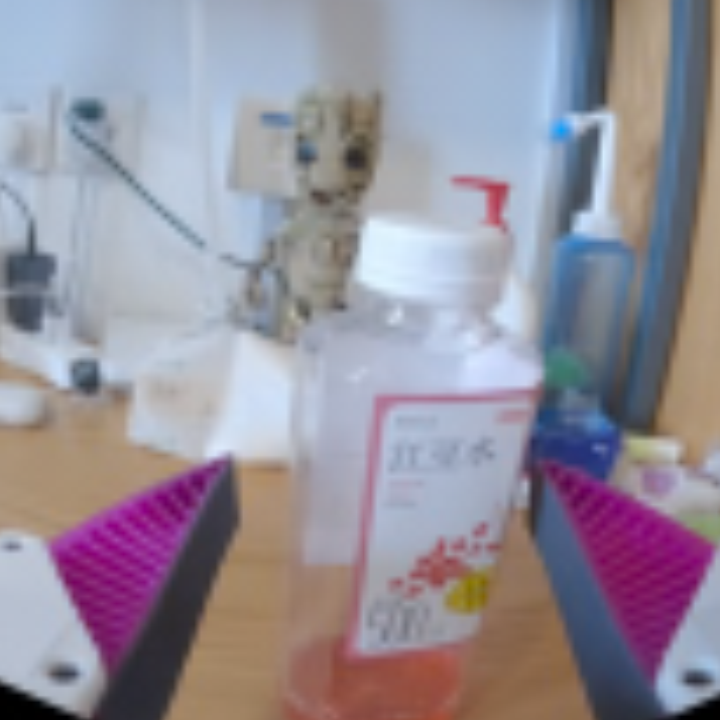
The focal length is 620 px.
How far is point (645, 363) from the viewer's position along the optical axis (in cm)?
45.5

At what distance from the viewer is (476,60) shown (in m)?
0.550

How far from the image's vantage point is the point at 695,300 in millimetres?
425

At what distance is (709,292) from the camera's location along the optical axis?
409 mm

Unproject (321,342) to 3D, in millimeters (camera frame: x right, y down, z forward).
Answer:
(-10, -4, 159)

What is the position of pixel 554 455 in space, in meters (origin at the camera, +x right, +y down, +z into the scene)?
(0.134, 0.071, 0.417)

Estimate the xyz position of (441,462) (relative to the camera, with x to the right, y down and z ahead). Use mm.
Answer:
(21, 27, 158)

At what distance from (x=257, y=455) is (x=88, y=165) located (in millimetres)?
335

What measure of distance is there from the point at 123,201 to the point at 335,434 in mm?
480

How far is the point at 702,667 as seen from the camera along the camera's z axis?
7.1 cm

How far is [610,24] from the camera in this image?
20.08 inches

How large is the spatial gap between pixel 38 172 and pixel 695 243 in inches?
23.38

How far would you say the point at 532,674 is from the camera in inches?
9.75

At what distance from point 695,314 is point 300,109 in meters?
0.337

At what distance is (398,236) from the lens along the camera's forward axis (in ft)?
0.505

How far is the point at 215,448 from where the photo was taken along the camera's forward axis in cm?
40.2

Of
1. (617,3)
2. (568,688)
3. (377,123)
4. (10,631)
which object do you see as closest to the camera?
(10,631)

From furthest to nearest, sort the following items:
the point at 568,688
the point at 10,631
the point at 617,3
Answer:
the point at 617,3, the point at 568,688, the point at 10,631

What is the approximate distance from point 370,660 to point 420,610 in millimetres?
26

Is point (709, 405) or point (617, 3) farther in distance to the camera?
point (617, 3)

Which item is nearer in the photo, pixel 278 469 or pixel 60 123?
pixel 278 469

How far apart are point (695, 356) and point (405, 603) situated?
13.99 inches

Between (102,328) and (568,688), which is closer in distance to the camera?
(568,688)
